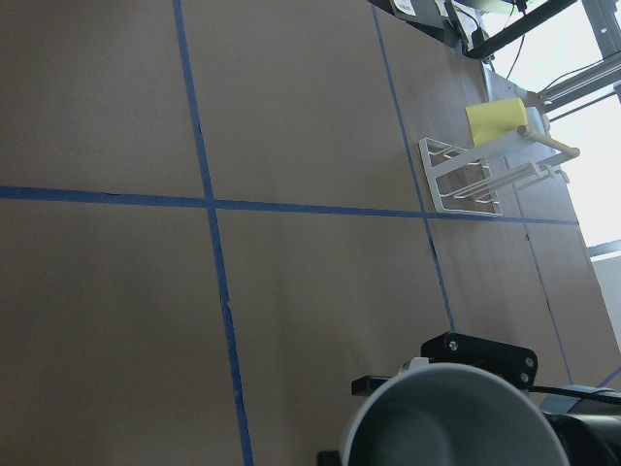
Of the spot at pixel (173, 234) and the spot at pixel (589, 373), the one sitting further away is the spot at pixel (589, 373).
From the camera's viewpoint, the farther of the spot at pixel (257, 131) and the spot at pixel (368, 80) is the spot at pixel (368, 80).
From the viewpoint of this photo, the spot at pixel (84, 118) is 392 millimeters away.
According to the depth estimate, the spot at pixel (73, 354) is 335 millimeters from the camera.
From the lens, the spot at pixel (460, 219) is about 807 millimeters away.
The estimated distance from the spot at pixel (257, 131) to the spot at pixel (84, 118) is 192 millimeters.
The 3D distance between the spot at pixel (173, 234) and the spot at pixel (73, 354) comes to 132 millimeters.
